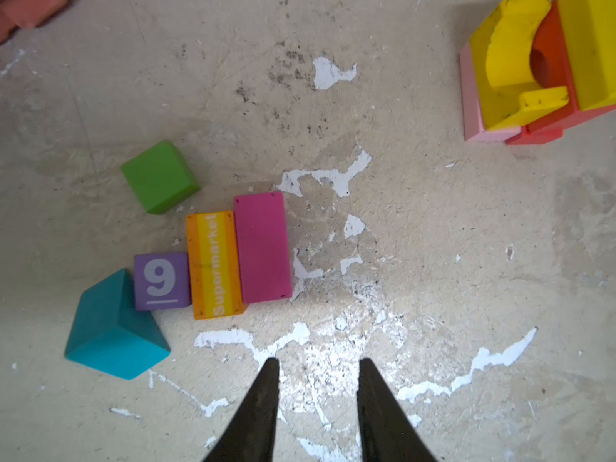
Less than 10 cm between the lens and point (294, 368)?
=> No.
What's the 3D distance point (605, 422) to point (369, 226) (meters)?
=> ~0.213 m.
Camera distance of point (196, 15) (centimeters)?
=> ~17.3 cm.
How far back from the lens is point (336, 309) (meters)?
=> ~0.171 m.
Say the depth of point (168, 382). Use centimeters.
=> ~16.7 cm.
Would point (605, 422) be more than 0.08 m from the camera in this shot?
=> Yes.
